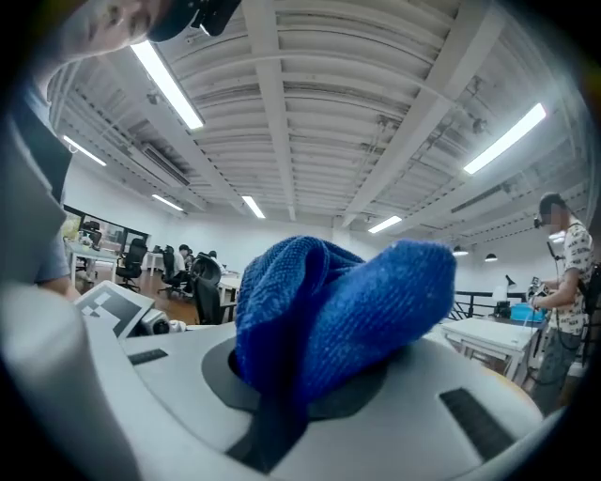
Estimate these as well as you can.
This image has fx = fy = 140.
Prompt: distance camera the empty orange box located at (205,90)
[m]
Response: Not found

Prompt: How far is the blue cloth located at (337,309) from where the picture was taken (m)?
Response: 0.08

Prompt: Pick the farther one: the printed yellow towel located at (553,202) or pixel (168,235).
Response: No printed yellow towel visible

